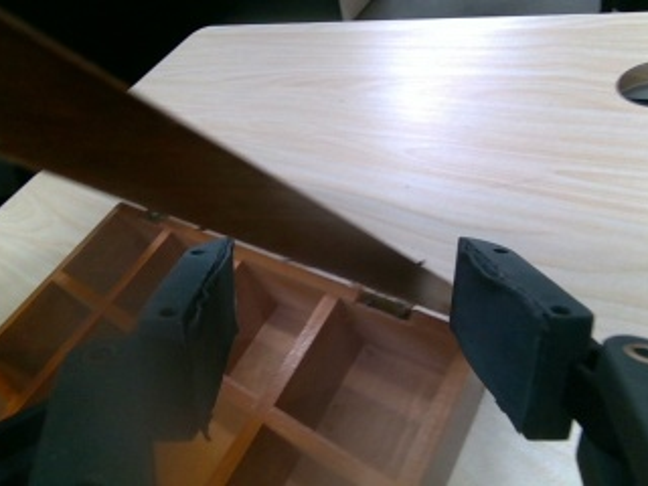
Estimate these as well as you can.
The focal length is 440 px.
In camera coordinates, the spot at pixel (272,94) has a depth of 43.8 cm.
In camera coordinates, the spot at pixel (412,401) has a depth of 21.2 cm.
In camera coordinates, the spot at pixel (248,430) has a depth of 17.4 cm.
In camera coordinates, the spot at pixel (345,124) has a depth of 36.8 cm.
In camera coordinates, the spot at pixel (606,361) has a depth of 6.6 cm.
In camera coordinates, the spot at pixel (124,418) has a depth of 5.4 cm.
